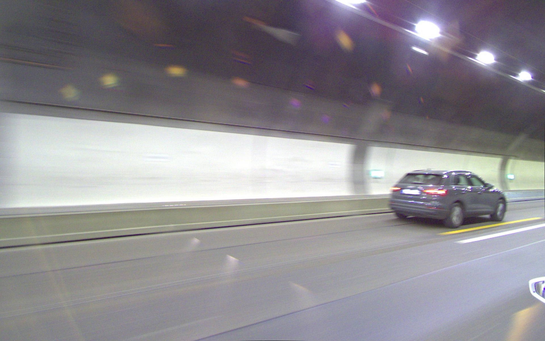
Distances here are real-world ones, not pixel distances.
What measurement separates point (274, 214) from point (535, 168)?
1491 inches

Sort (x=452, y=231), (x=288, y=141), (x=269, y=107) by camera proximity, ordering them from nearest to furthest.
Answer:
(x=452, y=231), (x=269, y=107), (x=288, y=141)

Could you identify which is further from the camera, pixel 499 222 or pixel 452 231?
pixel 499 222

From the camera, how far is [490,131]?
2321 centimetres

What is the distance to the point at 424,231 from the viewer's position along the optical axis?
23.2 feet

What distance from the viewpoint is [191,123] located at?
462 inches

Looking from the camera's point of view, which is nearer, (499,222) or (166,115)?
(499,222)

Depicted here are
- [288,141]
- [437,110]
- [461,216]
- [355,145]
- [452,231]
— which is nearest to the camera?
[452,231]

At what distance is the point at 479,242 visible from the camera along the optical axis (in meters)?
6.11

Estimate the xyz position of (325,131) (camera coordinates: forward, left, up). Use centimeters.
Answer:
(1539, -282, 215)

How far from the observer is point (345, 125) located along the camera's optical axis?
15.8 metres

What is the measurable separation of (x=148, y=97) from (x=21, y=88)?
3.66 m

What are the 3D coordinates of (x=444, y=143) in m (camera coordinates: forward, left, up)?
(21.19, -12.90, 2.14)

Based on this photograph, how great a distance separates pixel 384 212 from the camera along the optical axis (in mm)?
7145

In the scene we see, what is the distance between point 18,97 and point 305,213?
9687mm

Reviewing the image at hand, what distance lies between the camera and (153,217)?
20.5 feet

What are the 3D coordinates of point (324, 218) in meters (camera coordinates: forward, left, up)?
(8.53, -1.52, -1.36)

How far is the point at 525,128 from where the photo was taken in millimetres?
25214

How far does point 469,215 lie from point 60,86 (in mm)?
13360

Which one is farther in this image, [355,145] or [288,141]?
[355,145]

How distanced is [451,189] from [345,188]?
8992mm

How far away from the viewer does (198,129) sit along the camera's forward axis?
1193 cm

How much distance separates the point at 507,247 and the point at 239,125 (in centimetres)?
1016
